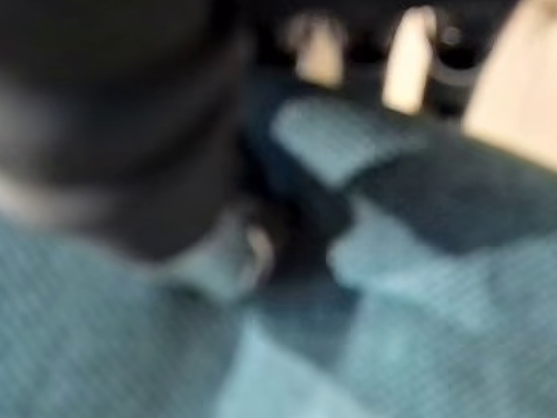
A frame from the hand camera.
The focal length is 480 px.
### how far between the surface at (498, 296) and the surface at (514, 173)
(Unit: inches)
Roughly 1.0 inches.

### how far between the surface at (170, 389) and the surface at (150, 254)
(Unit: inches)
Roughly 1.0 inches.

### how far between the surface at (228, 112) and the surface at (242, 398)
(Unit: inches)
Roughly 2.0 inches.

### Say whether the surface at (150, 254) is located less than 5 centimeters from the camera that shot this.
no

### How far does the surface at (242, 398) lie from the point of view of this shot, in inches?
Estimated at 3.3 inches.

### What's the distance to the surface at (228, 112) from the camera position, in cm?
Roughly 6.5 centimeters.

